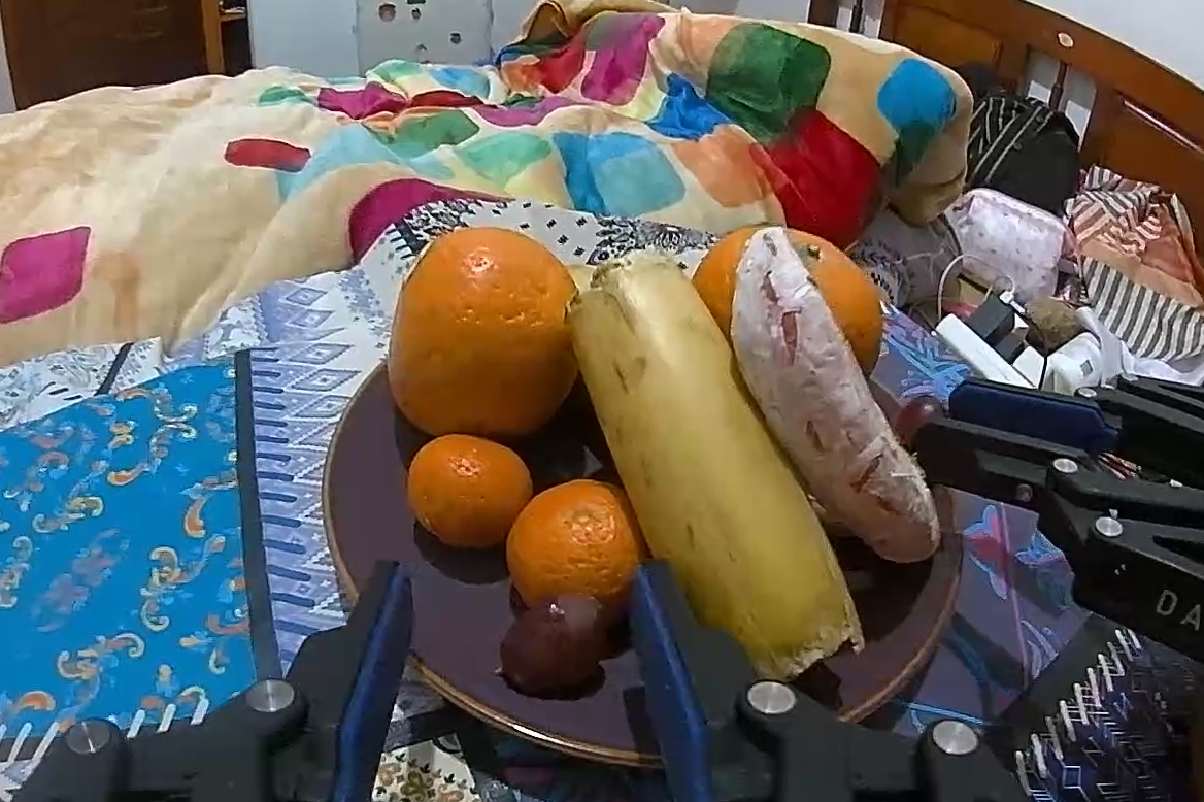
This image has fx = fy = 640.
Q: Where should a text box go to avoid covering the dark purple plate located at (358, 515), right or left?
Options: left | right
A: right
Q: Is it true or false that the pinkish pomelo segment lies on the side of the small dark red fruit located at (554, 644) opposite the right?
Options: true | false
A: false
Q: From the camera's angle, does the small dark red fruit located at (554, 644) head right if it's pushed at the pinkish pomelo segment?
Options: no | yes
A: yes
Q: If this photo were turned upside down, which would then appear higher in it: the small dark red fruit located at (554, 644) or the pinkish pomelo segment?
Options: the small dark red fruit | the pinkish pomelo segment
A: the small dark red fruit
